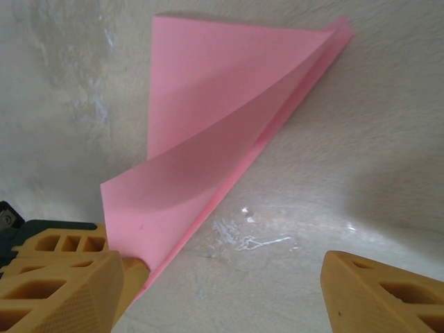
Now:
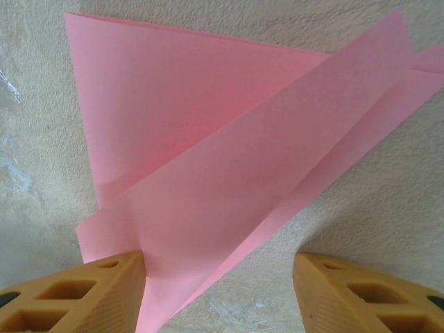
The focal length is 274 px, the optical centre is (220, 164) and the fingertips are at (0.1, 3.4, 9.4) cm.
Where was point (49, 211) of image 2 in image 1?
[114, 138]
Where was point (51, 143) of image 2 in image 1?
[126, 81]
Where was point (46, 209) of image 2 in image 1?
[113, 136]
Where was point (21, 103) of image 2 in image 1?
[113, 53]
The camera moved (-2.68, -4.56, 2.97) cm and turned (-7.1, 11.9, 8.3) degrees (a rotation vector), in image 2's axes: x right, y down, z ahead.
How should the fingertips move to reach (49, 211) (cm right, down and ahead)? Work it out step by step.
In image 1: (114, 138)
Lens distortion: small
With the camera's turn undone = (114, 138) rotated by (7.1, -11.9, -8.3) degrees = (33, 120)
Disparity in y = 120 - 211 = -91 px
Pixels from centre = 120 - 164 = -44 px
Depth = (focal length * move down - pixels from centre * move ahead) / disparity = (274 * (-4.56) - (-44) * 2.97) / (-91) = (-1249.44 - (-130.68)) / (-91) = -1118.76 / (-91) = 12.3 cm
Right of the camera = (x - centre x) * depth / focal length = (49 - 220) * 12.3 / 274 = -7.7 cm
Down from the camera = (y - centre y) * depth / focal length = (211 - 164) * 12.3 / 274 = 2.1 cm
Offset = (right, down, depth) - fingertips = (-7.7, 2.1, 12.3) - (0.1, 3.4, 9.4) = (-7.8, -1.3, 2.9) cm
If I closed now, would that point be between the fingertips? no
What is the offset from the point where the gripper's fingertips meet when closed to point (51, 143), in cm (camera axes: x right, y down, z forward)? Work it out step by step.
In image 1: (126, 81)
Lens distortion: small
With the camera's turn undone = (126, 81) rotated by (7.1, -11.9, -8.3) degrees = (34, 52)
Disparity in y = 52 - 143 = -91 px
Pixels from centre = 52 - 164 = -112 px
Depth = (focal length * move down - pixels from centre * move ahead) / disparity = (274 * (-4.56) - (-112) * 2.97) / (-91) = (-1249.44 - (-332.64)) / (-91) = -916.8 / (-91) = 10.1 cm
Right of the camera = (x - centre x) * depth / focal length = (51 - 220) * 10.1 / 274 = -6.2 cm
Down from the camera = (y - centre y) * depth / focal length = (143 - 164) * 10.1 / 274 = -0.8 cm
Offset = (right, down, depth) - fingertips = (-6.2, -0.8, 10.1) - (0.1, 3.4, 9.4) = (-6.3, -4.2, 0.7) cm
If I closed now, would that point be between the fingertips? no
